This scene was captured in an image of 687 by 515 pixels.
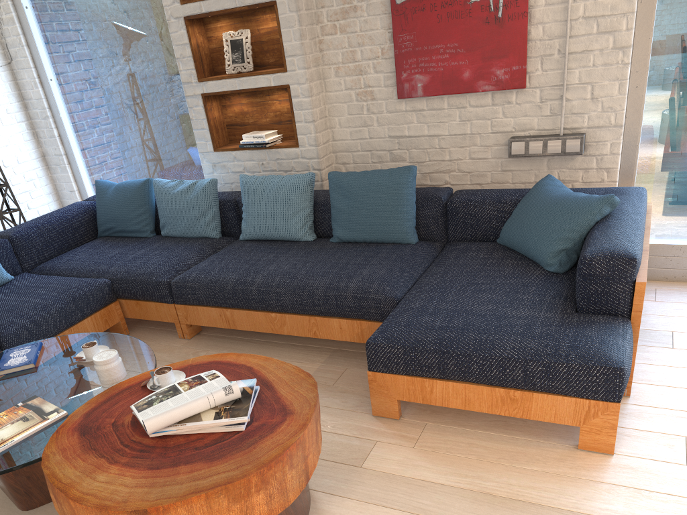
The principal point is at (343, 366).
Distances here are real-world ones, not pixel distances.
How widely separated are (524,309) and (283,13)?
2.33m

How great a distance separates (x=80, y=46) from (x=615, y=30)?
3740mm

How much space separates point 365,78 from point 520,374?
230 centimetres

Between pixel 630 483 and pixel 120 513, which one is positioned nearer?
pixel 120 513

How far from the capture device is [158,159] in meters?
4.64

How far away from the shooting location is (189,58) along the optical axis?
3790mm

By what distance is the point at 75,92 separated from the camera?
4.66 meters

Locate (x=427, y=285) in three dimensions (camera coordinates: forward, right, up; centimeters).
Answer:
(280, 40, 39)

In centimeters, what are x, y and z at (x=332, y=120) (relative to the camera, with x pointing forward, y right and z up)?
(378, -7, 159)

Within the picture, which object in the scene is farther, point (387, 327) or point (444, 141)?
point (444, 141)

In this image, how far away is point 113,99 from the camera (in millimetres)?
4543

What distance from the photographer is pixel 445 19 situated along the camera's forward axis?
3.18 metres

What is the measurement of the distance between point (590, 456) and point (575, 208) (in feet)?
3.82

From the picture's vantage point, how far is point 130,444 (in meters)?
1.90

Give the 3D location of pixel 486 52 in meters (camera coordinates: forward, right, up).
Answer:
(3.18, 0.78, 1.71)

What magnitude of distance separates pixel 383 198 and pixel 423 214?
26 centimetres

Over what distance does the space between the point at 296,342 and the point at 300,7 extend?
6.33 ft

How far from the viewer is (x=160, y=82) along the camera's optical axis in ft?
14.1

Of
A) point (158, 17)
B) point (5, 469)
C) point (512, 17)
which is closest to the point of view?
point (5, 469)

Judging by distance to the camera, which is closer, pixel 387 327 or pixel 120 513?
pixel 120 513

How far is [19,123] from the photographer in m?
4.80

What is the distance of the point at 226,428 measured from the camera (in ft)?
6.20

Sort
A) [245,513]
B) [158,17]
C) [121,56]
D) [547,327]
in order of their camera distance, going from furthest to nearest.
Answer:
[121,56], [158,17], [547,327], [245,513]
